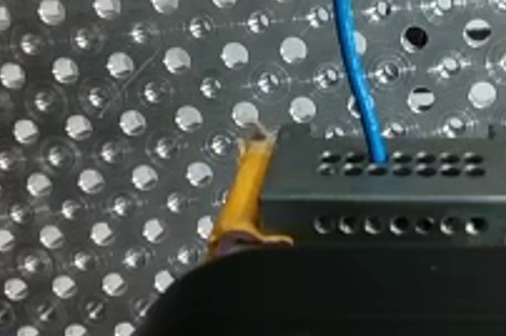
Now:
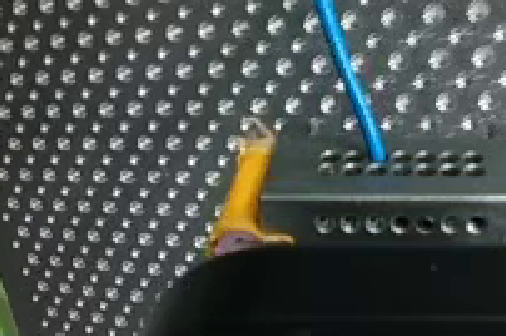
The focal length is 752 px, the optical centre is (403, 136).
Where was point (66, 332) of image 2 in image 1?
out of view
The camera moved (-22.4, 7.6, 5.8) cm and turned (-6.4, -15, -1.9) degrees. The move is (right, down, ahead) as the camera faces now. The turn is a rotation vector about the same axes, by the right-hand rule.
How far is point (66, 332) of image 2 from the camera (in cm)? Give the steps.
Same point in image 1: out of view, so can't triangulate
Depth: about 50.2 cm
